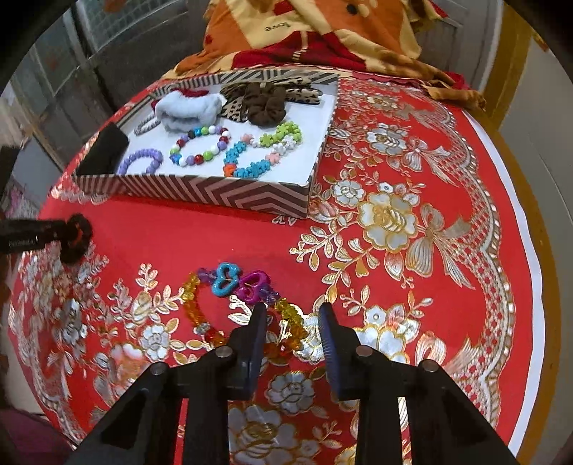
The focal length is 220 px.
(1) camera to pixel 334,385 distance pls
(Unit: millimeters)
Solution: 70 millimeters
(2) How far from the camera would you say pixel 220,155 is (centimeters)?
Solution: 19.6 centimeters
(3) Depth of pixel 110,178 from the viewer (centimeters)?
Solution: 15.5 centimeters
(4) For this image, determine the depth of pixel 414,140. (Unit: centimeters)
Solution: 20.0 centimeters
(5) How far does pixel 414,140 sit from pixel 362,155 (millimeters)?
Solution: 84 millimeters
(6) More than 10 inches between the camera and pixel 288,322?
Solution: no
